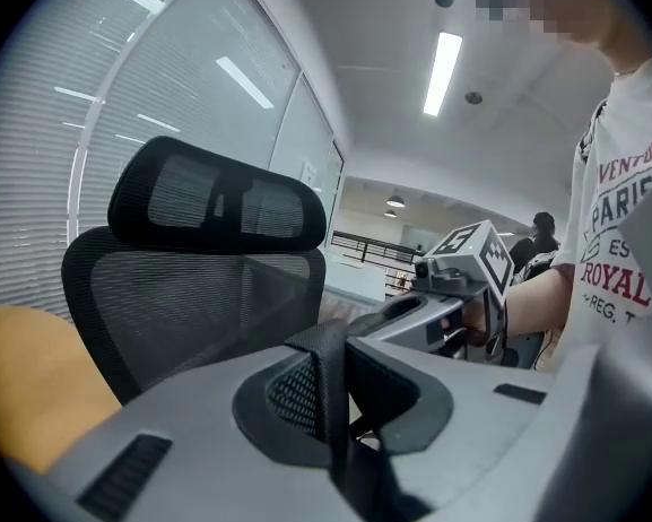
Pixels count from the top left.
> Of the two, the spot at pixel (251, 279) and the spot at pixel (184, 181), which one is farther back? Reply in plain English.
Looks like the spot at pixel (251, 279).
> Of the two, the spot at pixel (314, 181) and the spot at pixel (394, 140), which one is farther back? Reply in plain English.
Looks like the spot at pixel (394, 140).
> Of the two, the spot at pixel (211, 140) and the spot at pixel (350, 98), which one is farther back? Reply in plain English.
Looks like the spot at pixel (350, 98).
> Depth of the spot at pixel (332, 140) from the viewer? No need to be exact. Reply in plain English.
Estimated at 2.1 m.
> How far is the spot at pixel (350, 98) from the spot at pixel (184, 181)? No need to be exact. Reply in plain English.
Roughly 3.2 m.
